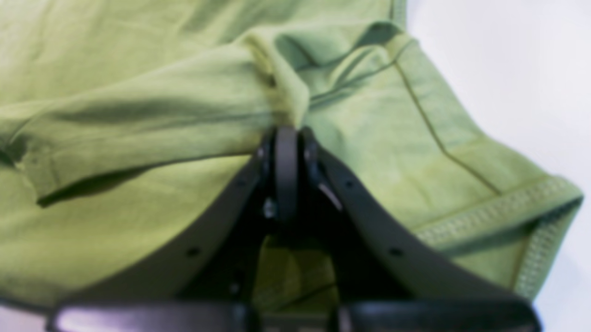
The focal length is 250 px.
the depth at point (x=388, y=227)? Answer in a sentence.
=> That's 6.6 centimetres.
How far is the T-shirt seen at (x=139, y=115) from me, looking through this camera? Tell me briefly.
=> 12.2 centimetres.
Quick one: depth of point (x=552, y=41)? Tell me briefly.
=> 14.0 centimetres from the camera.
